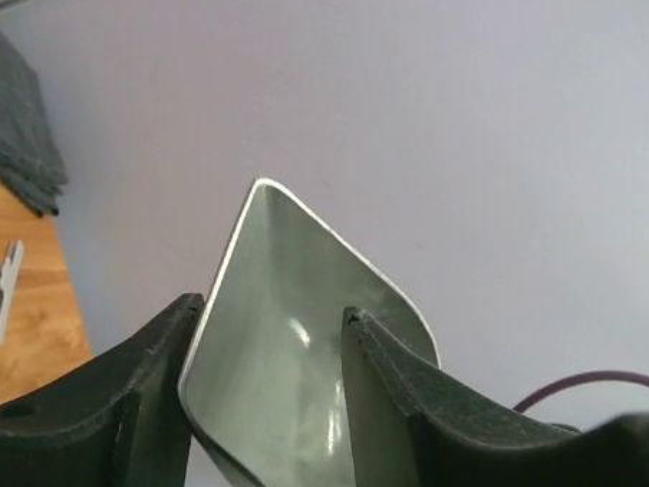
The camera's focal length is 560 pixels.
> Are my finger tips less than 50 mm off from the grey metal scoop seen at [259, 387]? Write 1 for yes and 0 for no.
1
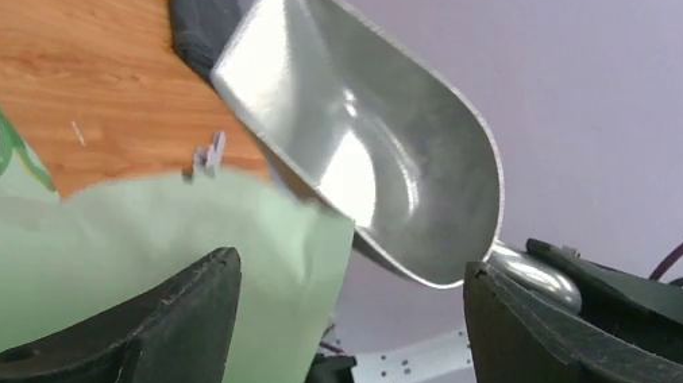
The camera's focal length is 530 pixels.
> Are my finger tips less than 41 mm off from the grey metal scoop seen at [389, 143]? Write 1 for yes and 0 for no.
0
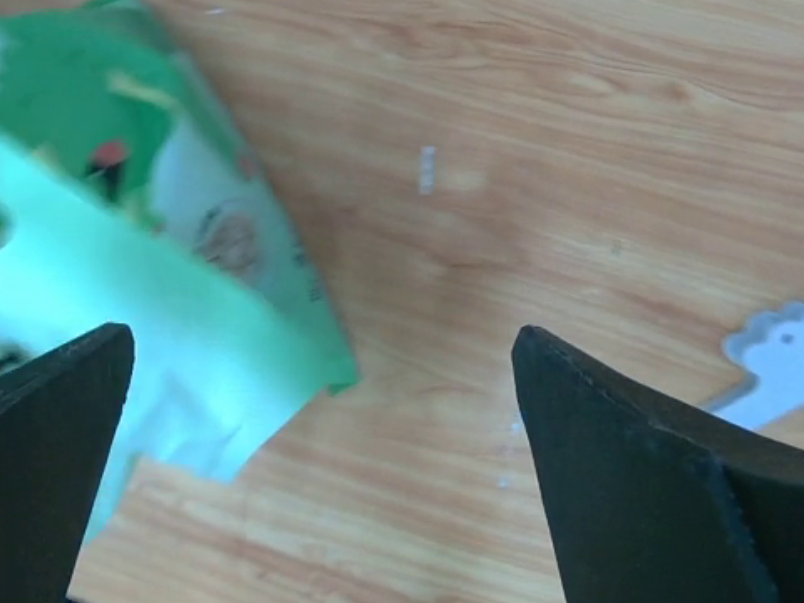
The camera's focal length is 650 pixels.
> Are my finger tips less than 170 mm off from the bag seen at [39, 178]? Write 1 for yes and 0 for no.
1
